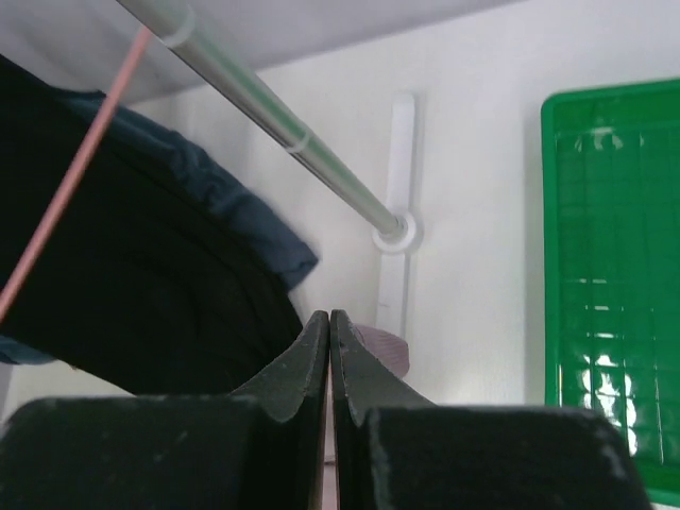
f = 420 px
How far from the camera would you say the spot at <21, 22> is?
0.594 metres
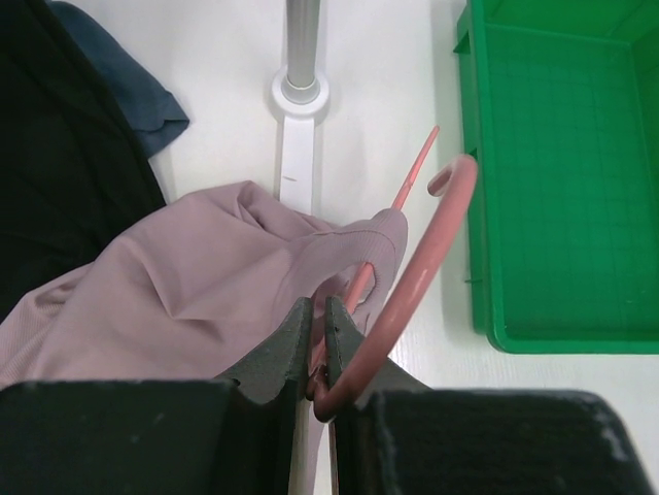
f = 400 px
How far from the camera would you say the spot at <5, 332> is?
0.290 metres
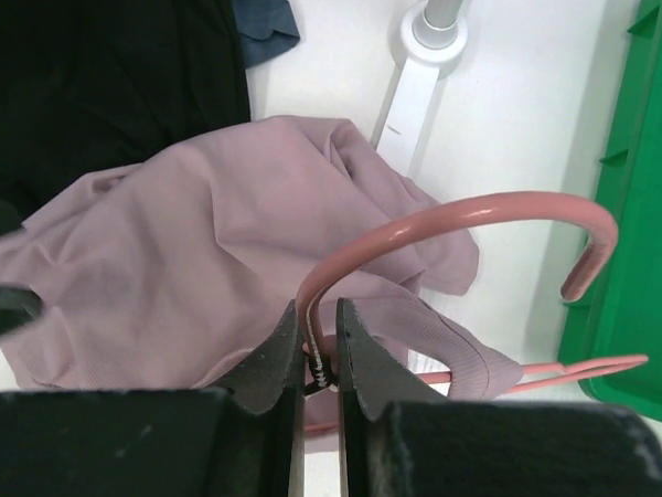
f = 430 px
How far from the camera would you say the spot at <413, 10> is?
0.343 metres
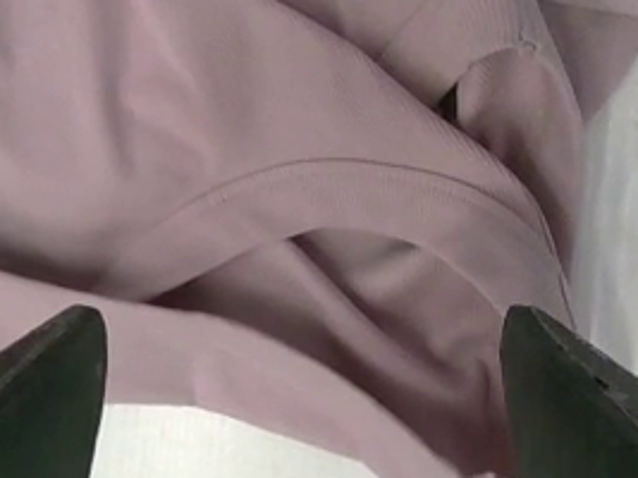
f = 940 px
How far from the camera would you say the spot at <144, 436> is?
0.368 metres
